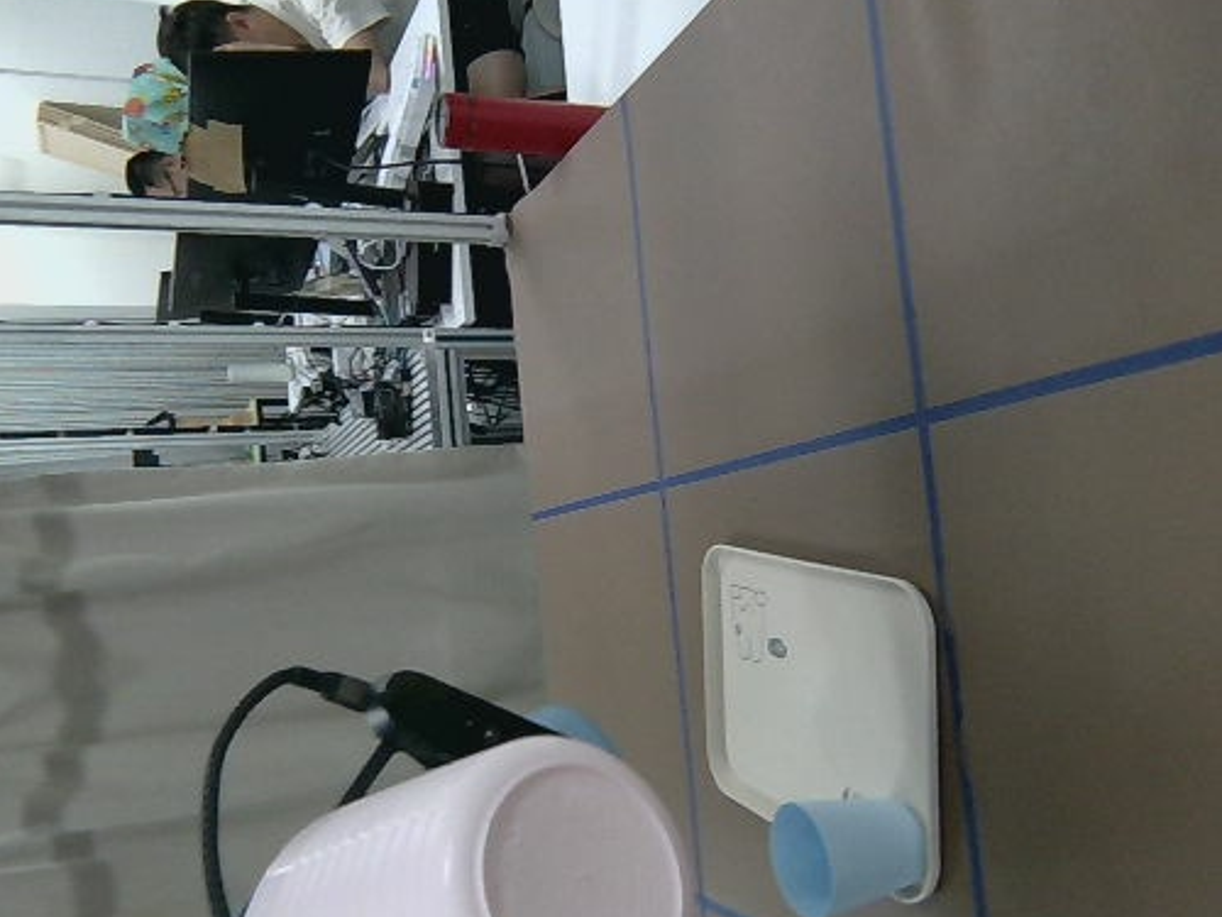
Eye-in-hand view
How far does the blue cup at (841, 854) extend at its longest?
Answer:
Roughly 10.0 centimetres at its longest.
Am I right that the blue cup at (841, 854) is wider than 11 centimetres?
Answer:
Nope
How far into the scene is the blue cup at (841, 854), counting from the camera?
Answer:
The blue cup at (841, 854) sits about 72.2 centimetres away.
